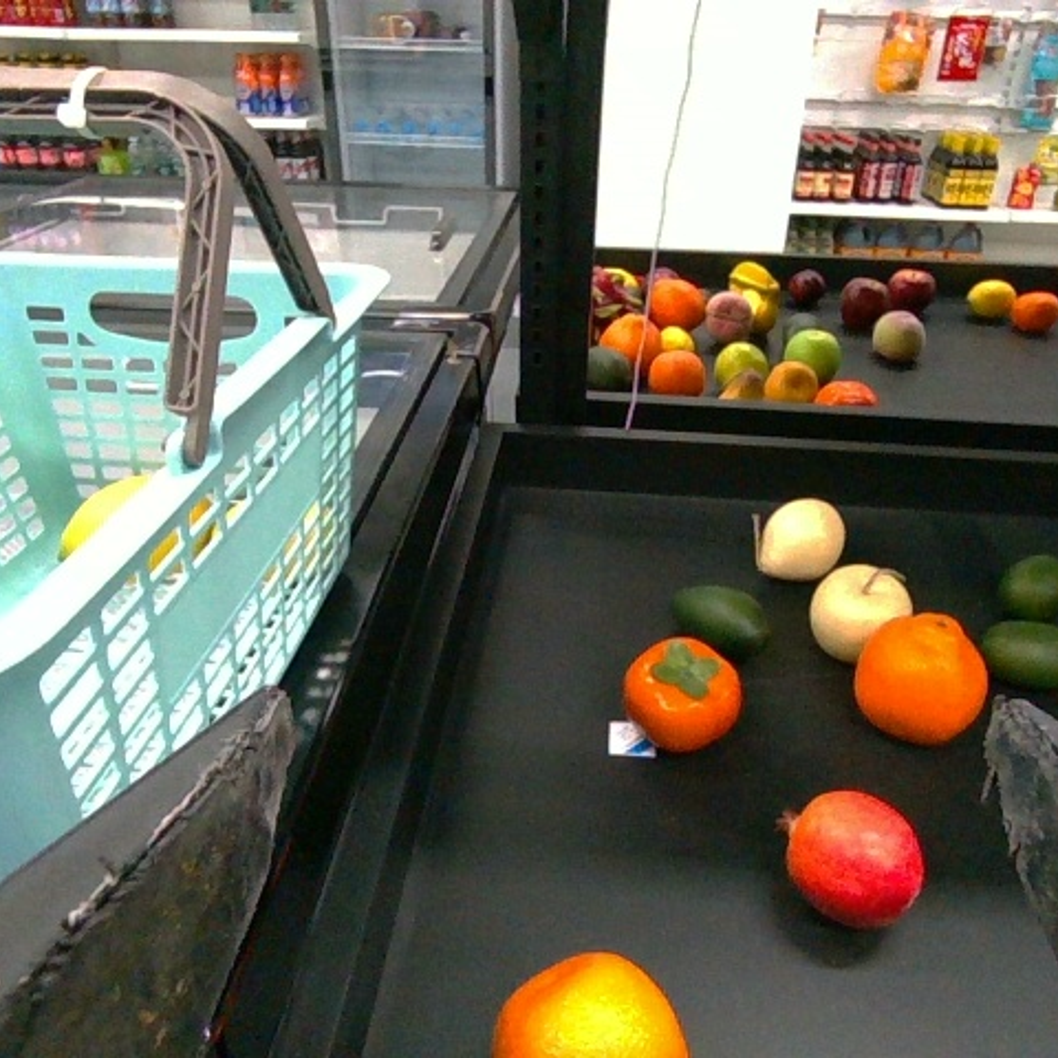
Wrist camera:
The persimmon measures 9 centimetres across.
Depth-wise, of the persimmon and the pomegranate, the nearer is the pomegranate.
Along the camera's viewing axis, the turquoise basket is 58 centimetres out.
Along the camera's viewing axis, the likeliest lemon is 163 centimetres out.
